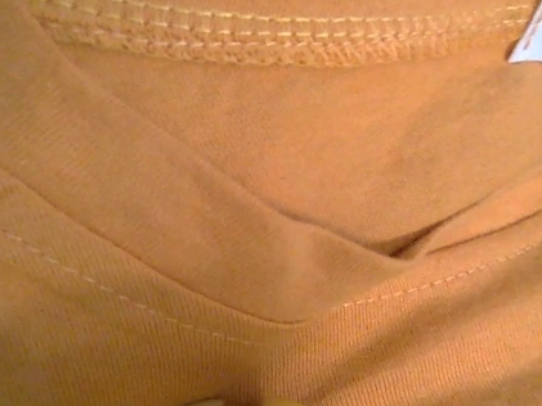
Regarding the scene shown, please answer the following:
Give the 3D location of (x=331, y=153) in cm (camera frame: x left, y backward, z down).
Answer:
(-1.0, -8.5, -0.8)

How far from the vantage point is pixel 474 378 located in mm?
94

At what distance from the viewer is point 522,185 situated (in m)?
0.098

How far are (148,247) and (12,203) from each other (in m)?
0.019

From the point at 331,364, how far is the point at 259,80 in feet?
0.165

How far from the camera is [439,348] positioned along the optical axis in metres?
0.095

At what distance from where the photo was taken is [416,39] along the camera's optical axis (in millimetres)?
81

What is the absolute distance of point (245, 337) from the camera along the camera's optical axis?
8.1 cm

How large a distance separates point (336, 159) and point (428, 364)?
0.042 meters

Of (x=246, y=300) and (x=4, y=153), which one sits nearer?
(x=4, y=153)

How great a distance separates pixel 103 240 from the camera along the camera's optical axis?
0.065 metres

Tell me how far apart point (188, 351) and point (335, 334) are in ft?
0.092

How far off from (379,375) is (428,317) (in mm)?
15

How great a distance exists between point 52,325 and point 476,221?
0.253 ft

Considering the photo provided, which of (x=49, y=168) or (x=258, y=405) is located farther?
(x=258, y=405)

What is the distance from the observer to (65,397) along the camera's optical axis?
0.224ft

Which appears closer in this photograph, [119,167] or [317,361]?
[119,167]

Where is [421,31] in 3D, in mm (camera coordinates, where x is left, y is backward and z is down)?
(-23, -81, -26)

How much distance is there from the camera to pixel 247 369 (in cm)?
8.2

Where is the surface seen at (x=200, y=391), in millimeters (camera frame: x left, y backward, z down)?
(11, -79, 31)

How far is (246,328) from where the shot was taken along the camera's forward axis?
8.1 cm
